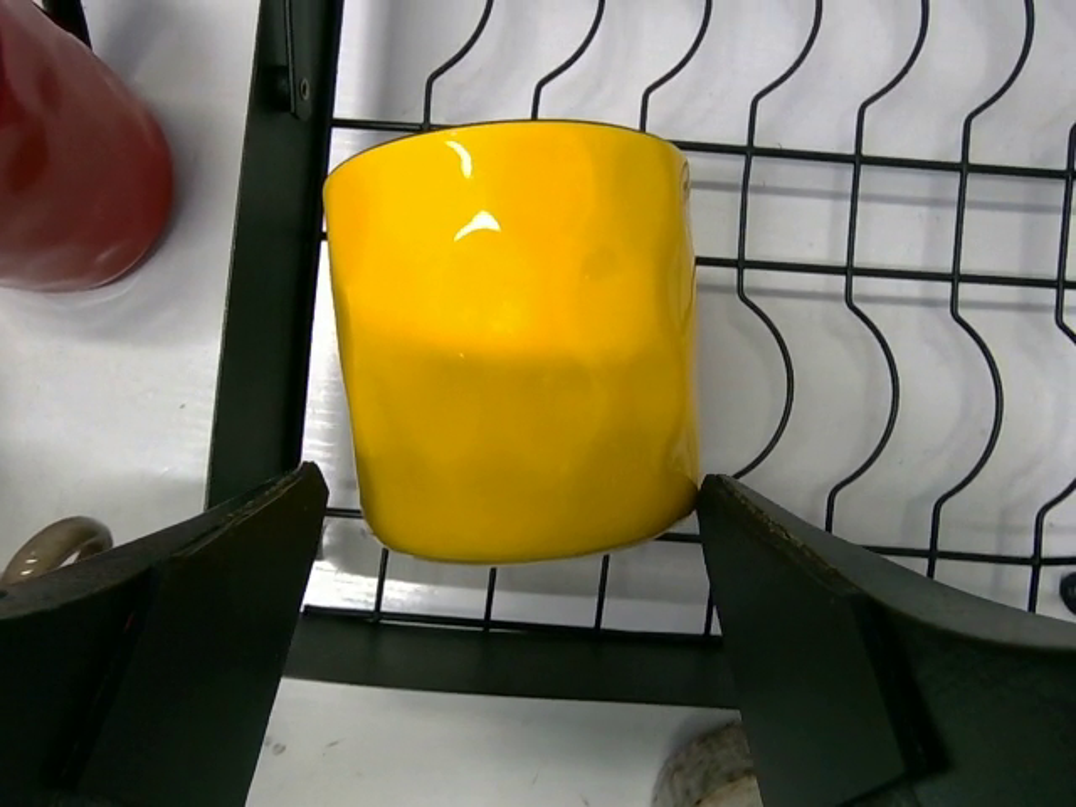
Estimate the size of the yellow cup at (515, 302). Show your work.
True size ≈ 8.3 cm
Edges: (501, 122), (537, 558)
Size in the image = √((537 - 501)² + (558 - 122)²) = 437 px
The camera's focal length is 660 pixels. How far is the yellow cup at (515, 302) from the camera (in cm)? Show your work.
Distance from the camera = focal length × true size / size in the image = 660 × 8.3 / 437 = 12.5 cm
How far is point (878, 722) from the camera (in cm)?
7.2
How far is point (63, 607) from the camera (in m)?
0.07
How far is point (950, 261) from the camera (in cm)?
23.8
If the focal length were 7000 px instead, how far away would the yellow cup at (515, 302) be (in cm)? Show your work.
Distance from the camera = focal length × true size / size in the image = 7000 × 8.3 / 437 = 133.0 cm
